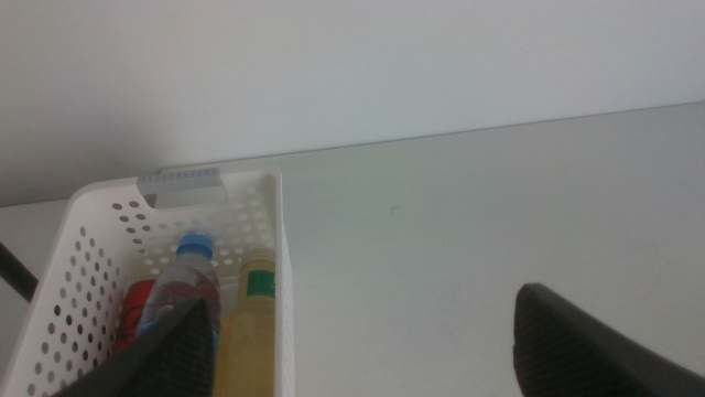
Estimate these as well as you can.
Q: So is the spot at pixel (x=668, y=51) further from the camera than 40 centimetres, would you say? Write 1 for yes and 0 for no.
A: 1
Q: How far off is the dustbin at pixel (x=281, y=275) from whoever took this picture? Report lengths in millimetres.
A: The depth is 370 millimetres.
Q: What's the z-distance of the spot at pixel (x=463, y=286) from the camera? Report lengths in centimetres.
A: Around 50.5 centimetres.
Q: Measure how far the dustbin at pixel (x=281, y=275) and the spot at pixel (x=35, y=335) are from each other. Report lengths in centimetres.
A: Approximately 17.5 centimetres.
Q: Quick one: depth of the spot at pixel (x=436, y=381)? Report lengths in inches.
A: Estimated at 17.5 inches.
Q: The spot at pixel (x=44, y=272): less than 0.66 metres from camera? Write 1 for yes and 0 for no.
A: 1
